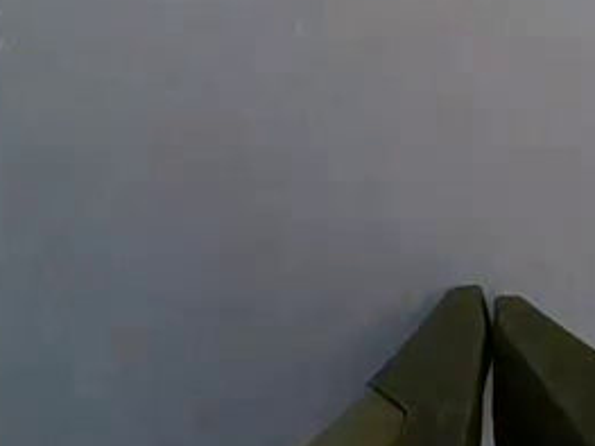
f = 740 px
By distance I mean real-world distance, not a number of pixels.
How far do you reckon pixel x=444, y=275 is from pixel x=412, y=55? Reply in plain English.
Best guess: 2.6cm.
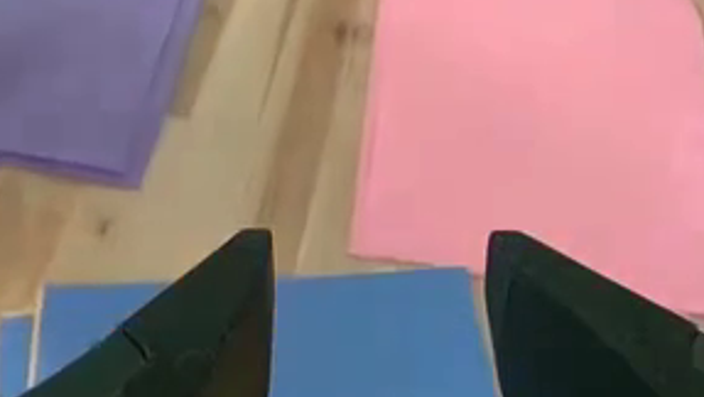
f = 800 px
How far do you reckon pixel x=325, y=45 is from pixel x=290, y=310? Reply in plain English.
Best guess: 20.0cm.
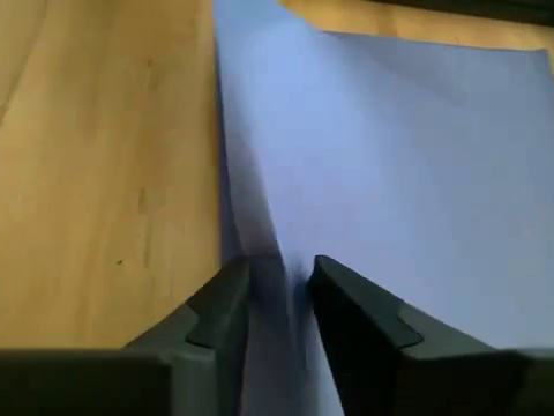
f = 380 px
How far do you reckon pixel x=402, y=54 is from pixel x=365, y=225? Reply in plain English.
Best guess: 11.1cm.
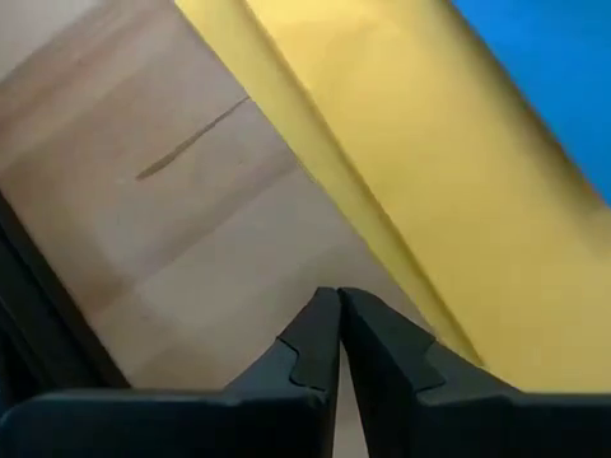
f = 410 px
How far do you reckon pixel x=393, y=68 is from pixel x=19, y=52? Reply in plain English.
Best guess: 10.1cm.
